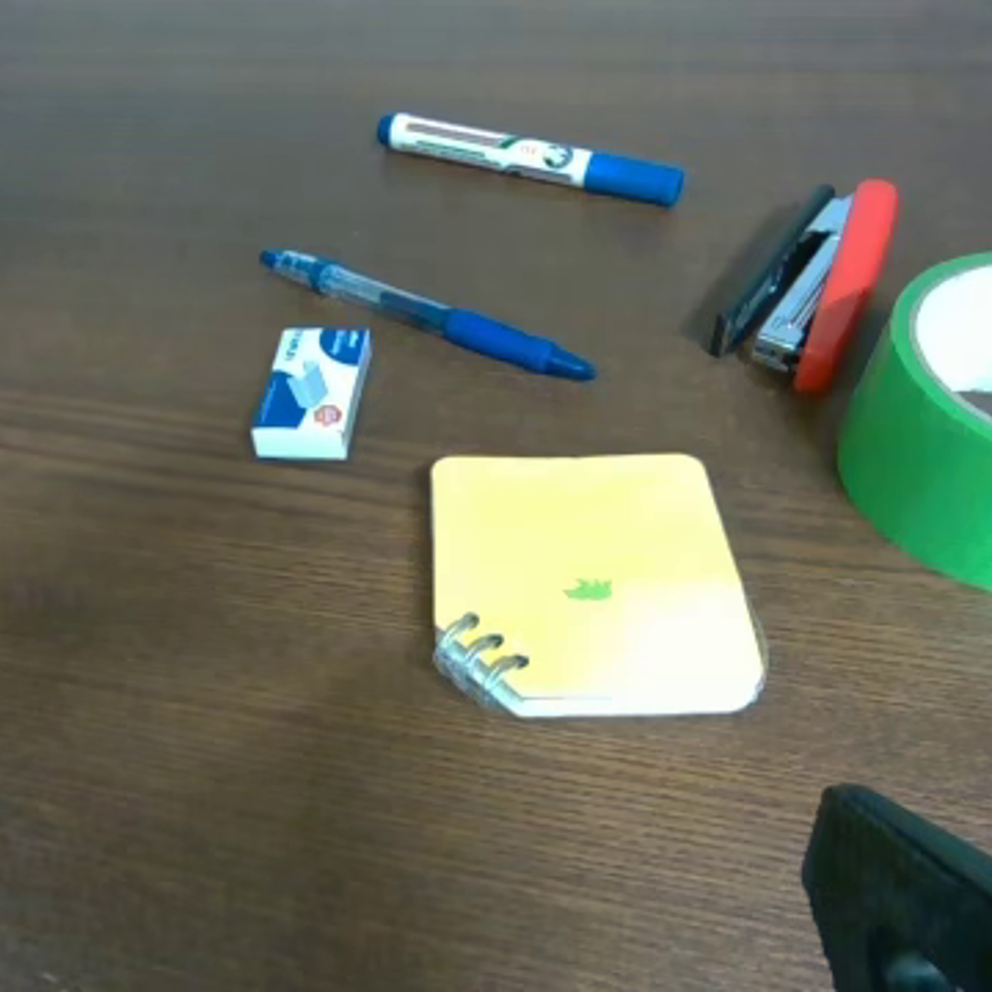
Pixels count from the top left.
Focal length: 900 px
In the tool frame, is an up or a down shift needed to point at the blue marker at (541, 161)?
up
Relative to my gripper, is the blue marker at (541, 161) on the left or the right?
right
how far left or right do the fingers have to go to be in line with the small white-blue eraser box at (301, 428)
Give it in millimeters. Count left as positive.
27
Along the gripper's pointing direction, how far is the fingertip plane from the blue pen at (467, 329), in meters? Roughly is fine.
0.24
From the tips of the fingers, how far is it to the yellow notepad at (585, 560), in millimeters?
161
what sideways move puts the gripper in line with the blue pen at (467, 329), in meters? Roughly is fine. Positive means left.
-0.03
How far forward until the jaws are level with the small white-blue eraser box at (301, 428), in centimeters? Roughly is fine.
20
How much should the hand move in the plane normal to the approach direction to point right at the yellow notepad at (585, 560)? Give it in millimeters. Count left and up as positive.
-54, -47
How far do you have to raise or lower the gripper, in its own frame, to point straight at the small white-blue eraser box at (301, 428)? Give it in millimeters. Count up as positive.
-28
